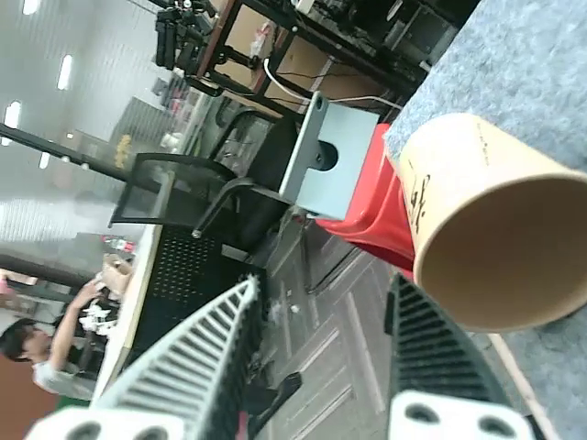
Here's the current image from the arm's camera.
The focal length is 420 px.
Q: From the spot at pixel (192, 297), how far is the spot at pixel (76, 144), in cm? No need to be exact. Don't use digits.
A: ninety centimetres
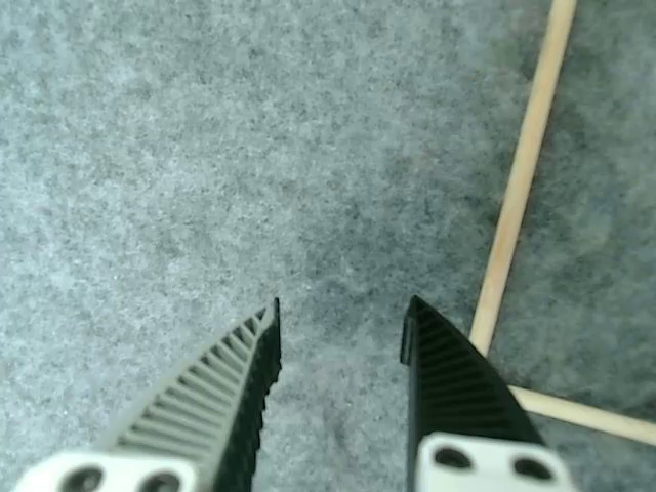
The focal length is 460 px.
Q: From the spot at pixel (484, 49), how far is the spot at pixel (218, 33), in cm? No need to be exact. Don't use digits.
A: six centimetres
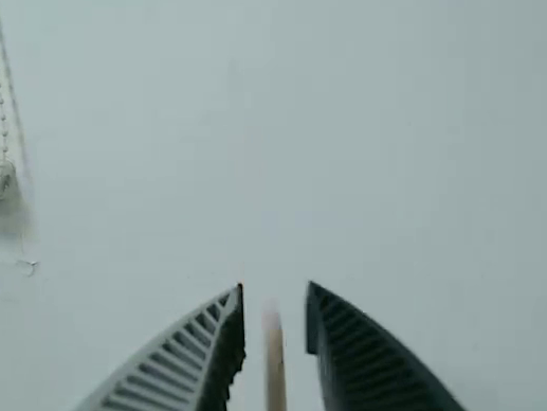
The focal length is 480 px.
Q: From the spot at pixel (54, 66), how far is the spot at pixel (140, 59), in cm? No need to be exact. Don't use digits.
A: six centimetres
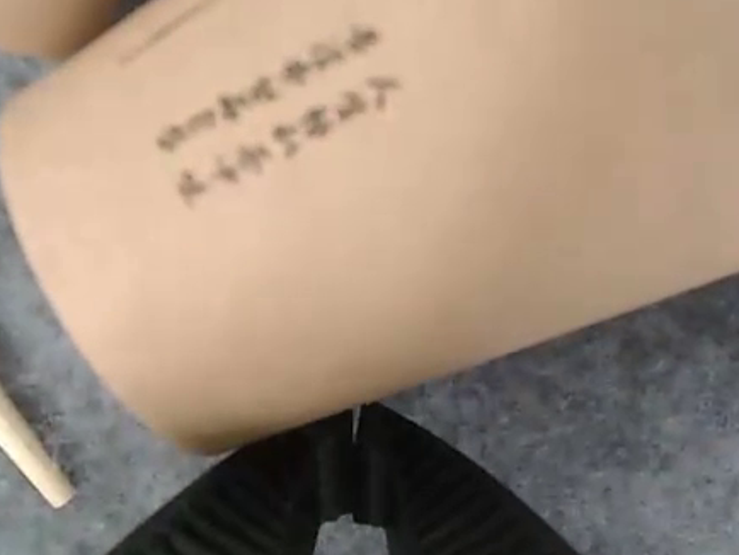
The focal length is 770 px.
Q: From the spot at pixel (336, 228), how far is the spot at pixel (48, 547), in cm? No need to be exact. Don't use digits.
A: nine centimetres
